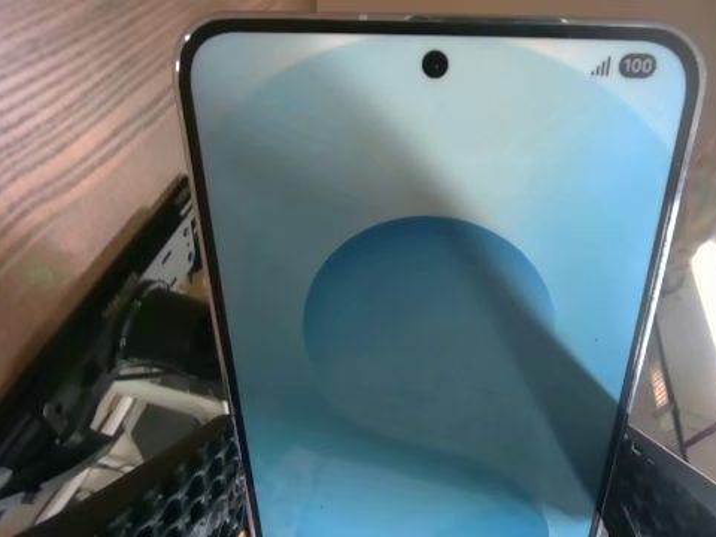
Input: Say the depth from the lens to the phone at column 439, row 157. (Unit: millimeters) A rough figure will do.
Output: 67
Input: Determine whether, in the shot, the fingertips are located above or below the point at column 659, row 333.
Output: below
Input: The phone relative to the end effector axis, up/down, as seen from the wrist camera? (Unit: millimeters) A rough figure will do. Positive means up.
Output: 57
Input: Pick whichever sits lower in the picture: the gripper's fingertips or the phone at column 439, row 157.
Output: the gripper's fingertips
